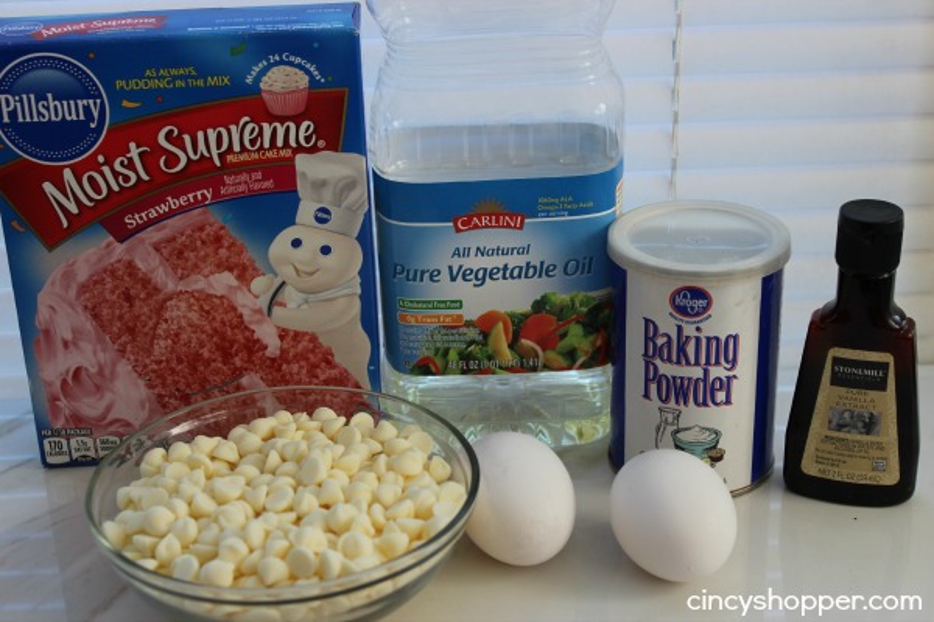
From where this photo was taken, how far away is the baking powder container?
Answer:
83.3cm
Judge whether the clear glass bowl rim lies more than 100cm away from the camera.
Answer:
Nope
What's the distance between pixel (276,467) and the clear glass bowl rim at (284,591)?
Answer:
9.5cm
What depth would a depth sensor at the camera report for the dark brown bottle at (858,377)?
Answer:
83.6cm
How far back from the lens is the white egg at (520,499)?
Answer:
80.7cm
What's the range from the camera to pixel (215,118)?
Answer:
84.1cm
distance from camera to pixel (276,467)?
Answer:
83.0cm
Depth to pixel (533,73), please.
Answer:
91.5cm
